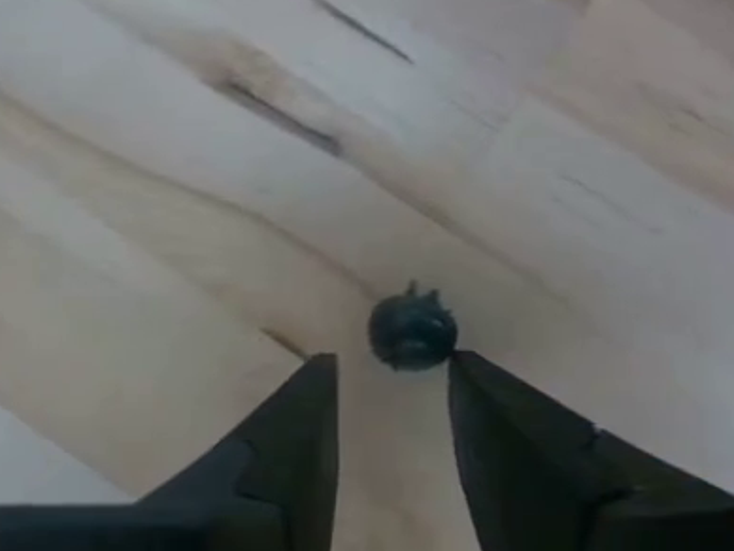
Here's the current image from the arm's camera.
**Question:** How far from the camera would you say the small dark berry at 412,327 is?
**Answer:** Maybe 4in.

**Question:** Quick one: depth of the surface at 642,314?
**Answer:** About 5in.

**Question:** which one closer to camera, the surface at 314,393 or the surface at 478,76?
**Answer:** I'd say the surface at 314,393.

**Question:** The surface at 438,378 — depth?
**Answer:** The depth is 5in.

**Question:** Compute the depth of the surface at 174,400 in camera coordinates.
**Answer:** Close to 5in.

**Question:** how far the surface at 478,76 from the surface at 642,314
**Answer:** About 2in, straight-line.

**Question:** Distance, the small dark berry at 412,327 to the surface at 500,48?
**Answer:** That's roughly 2in.

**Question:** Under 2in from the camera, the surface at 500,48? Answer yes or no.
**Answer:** No

